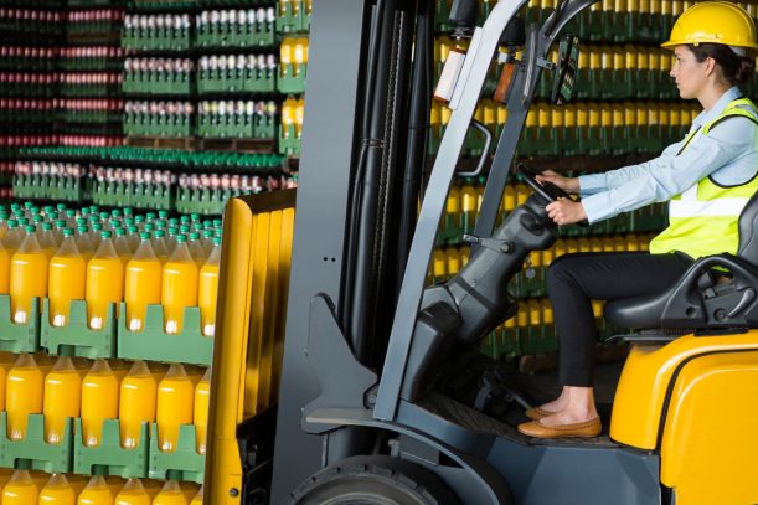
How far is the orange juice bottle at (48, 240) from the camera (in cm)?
552.3
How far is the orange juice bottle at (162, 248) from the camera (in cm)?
543.8
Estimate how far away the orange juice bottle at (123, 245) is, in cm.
543.0
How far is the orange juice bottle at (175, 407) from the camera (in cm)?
502.0
